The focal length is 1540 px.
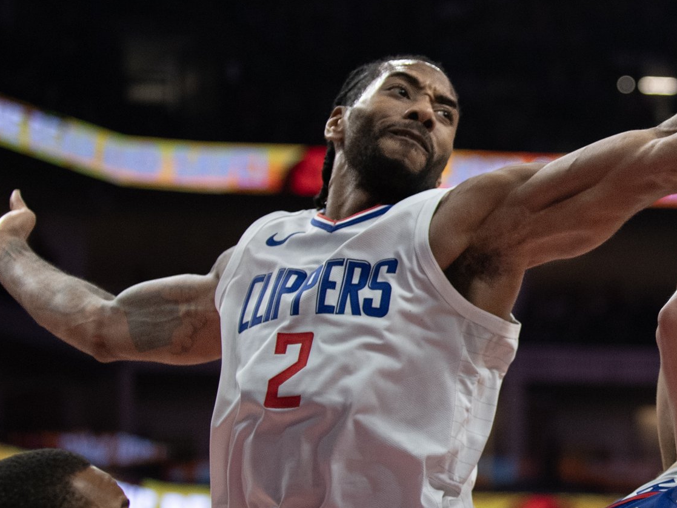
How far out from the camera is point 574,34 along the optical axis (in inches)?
1059

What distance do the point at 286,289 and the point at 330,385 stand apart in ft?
1.08

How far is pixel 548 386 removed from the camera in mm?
24315

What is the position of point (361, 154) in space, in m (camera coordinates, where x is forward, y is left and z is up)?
(3.96, -0.06, 0.25)

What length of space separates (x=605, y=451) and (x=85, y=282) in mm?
20764

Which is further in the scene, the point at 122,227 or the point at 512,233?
the point at 122,227

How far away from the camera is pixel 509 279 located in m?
3.61

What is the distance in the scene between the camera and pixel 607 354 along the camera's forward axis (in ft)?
75.9

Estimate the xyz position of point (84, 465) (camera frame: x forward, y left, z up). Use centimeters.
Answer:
(299, 49, -41)

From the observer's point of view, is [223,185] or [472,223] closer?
[472,223]

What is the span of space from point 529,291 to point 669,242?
8.11 ft

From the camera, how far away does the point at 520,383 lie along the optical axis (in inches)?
916

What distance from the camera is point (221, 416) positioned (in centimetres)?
365

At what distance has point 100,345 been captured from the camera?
433 cm

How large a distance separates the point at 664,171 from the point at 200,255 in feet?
75.1

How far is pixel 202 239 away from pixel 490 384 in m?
22.3

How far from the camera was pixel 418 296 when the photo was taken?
3541 mm

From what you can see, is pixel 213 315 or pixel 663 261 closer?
pixel 213 315

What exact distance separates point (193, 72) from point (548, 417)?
28.2 ft

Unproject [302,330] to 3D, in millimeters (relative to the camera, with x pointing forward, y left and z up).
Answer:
(3554, 83, -176)

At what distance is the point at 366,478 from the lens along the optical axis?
3.42 m

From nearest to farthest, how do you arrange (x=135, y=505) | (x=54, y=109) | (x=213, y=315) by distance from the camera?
(x=213, y=315)
(x=135, y=505)
(x=54, y=109)

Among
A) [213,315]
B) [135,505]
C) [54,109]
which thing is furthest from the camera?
[54,109]
